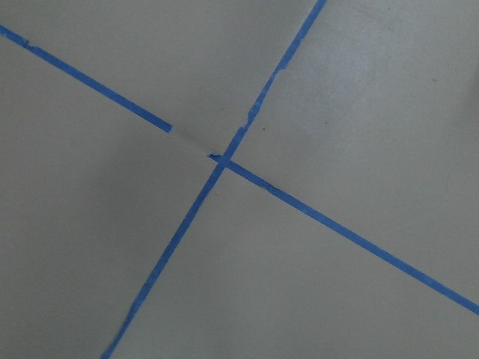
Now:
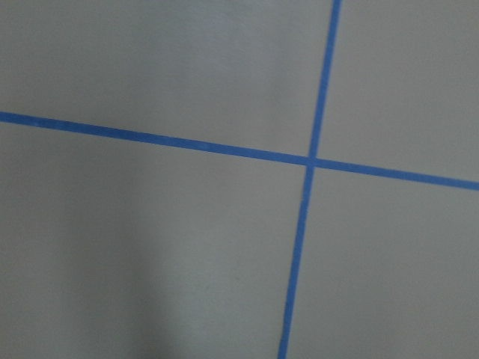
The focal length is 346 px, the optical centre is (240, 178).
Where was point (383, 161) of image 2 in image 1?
out of view
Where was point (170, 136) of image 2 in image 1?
[405, 263]
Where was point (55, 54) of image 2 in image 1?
[343, 164]
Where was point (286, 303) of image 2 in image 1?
out of view
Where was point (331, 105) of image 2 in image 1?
out of view
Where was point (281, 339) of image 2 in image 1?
out of view
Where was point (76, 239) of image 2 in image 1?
[298, 318]
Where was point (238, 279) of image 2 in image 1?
out of view
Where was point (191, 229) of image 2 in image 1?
[391, 349]
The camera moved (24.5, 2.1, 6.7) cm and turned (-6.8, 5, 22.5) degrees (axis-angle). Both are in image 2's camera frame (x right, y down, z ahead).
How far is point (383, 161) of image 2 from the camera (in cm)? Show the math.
Same point in image 1: out of view, so can't triangulate
Estimated depth: about 39.3 cm
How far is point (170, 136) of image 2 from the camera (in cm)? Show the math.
Same point in image 1: (405, 263)
Lens distortion: small
Without the rotation = (405, 263) rotated by (6.8, -5, -22.5) degrees = (379, 159)
Disparity in x = 379 - 170 = 209 px
Pixels from centre = 379 - 240 = 139 px
Depth = (focal length * move right - pixels from centre * move ahead) / disparity = (346 * 24.5 - 139 * 6.7) / 209 = (8477 - 931.3) / 209 = 7545.7 / 209 = 36.1 cm
